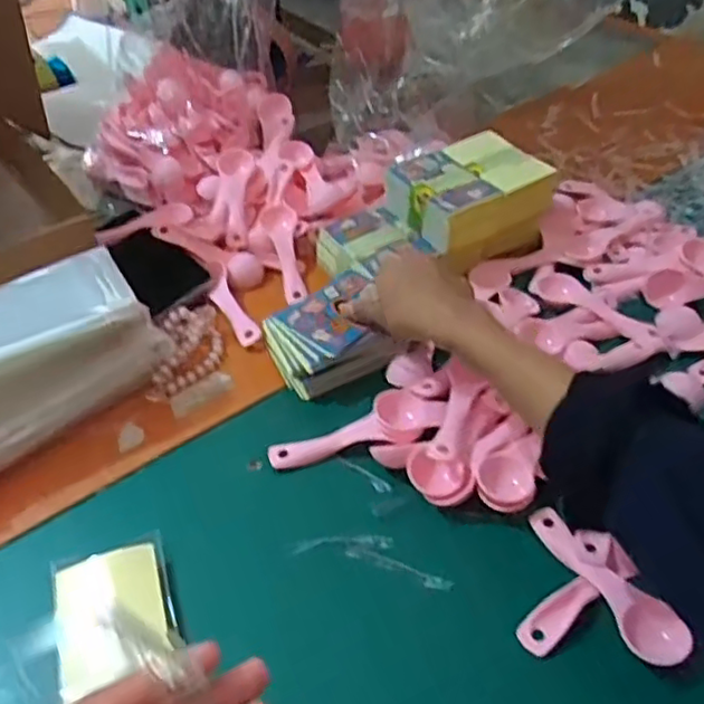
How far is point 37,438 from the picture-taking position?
49.5 cm

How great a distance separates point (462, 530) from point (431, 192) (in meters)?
0.296

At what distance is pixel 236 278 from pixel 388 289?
0.210 metres

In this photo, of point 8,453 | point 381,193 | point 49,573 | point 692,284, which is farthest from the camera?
point 381,193

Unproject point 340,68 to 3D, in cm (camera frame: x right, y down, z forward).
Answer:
(-1.2, -29.7, 72.8)

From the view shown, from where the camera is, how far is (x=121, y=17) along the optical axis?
3.523 feet

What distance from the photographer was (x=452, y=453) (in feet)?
1.467

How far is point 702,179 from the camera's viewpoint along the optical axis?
70.9 cm

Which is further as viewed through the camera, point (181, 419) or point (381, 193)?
point (381, 193)

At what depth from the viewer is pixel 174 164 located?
0.687m

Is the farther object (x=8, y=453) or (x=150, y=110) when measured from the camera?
(x=150, y=110)

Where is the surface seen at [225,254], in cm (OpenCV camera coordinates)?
(-11.8, -9.1, 64.5)

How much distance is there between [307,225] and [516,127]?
13.59 inches

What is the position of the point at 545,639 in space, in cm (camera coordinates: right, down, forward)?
(10.8, 16.1, 38.8)

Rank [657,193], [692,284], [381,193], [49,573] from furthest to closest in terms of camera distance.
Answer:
1. [657,193]
2. [381,193]
3. [692,284]
4. [49,573]

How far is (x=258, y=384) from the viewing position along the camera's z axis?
21.67 inches

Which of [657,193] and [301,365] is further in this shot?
[657,193]

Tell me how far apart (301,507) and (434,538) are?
91 mm

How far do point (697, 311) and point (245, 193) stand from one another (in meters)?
0.424

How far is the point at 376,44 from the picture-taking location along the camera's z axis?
702 millimetres

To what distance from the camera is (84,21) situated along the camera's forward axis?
101.7 centimetres

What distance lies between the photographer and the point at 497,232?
61.8cm

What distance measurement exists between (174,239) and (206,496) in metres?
0.274
